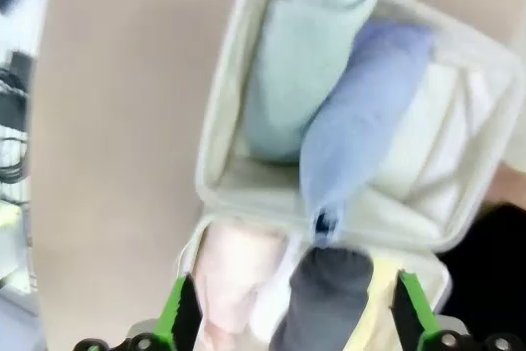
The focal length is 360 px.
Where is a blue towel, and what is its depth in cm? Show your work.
Position in the image: (353, 127)
Opposite edges: (319, 108), (390, 145)
Apparent span = sqrt((390 - 319)^2 + (145 - 108)^2) = 80 px
Physical span: about 7.1 cm
Depth = focal length * physical span / apparent span = 360 * 7.1 / 80 = 31.9 cm
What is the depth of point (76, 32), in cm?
36.1
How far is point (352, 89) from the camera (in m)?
0.30
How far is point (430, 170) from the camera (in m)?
0.44
